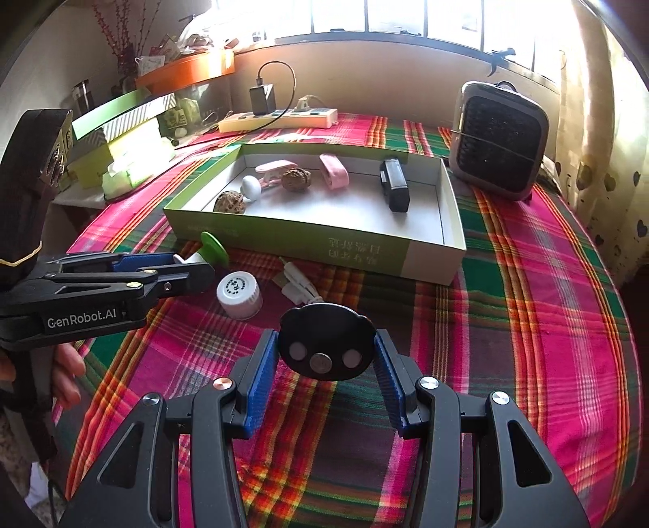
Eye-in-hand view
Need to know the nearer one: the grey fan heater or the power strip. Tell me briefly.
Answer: Looks like the grey fan heater.
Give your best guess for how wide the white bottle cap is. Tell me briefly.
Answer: It's about 1in across.
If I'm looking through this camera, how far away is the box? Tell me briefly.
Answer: 6in, roughly.
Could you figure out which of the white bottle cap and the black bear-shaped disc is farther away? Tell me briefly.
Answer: The white bottle cap is deeper.
